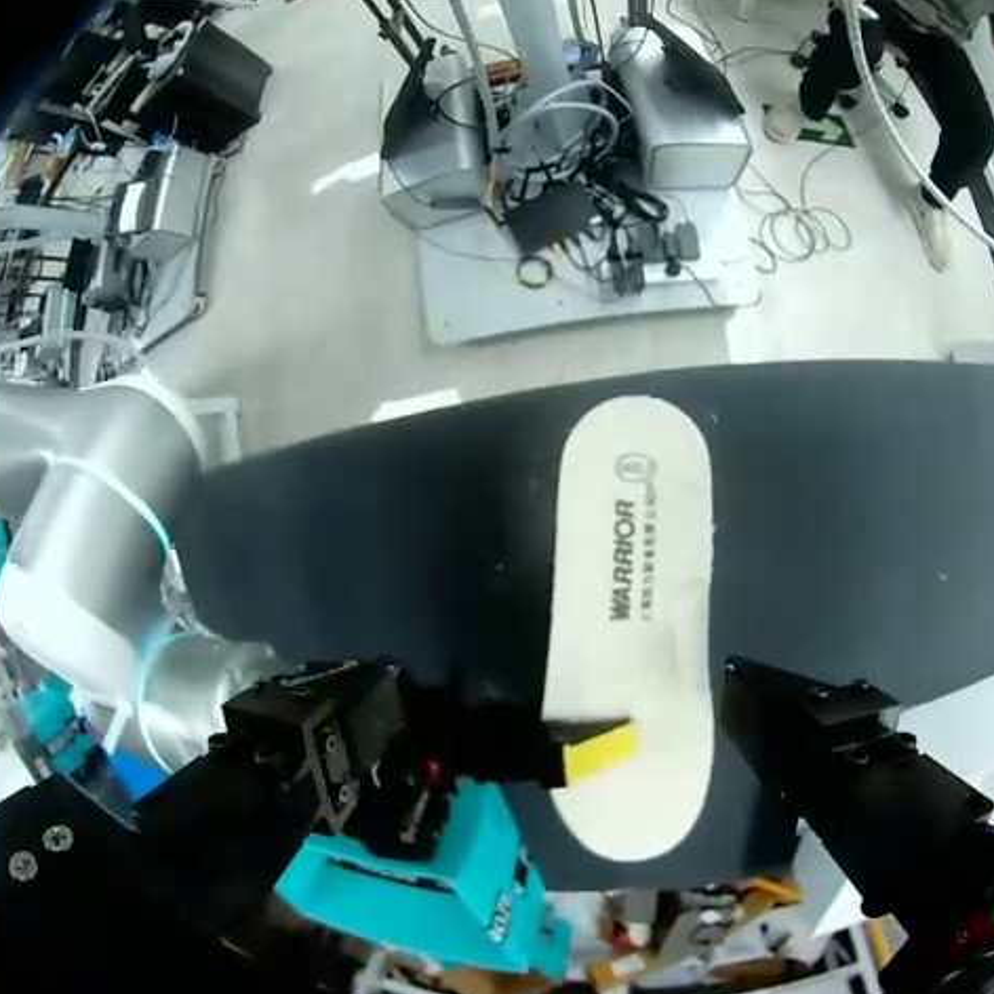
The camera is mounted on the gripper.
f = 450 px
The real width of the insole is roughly 7 centimeters.
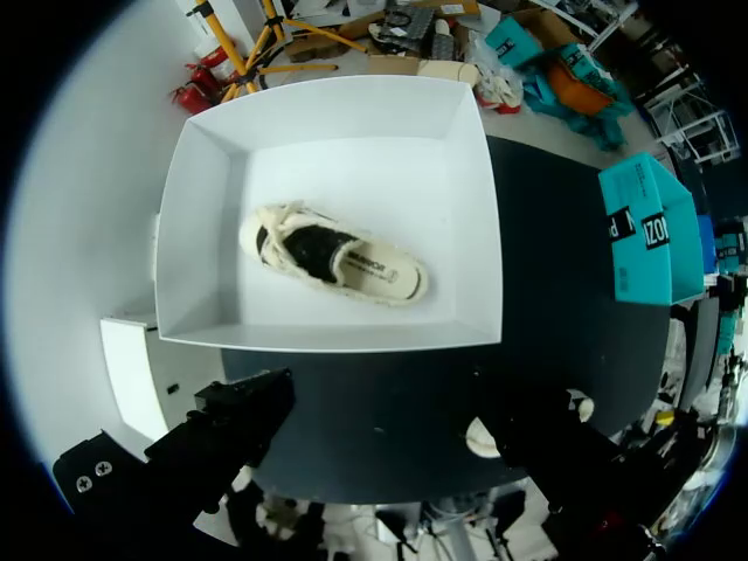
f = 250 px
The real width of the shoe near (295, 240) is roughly 8 centimeters.
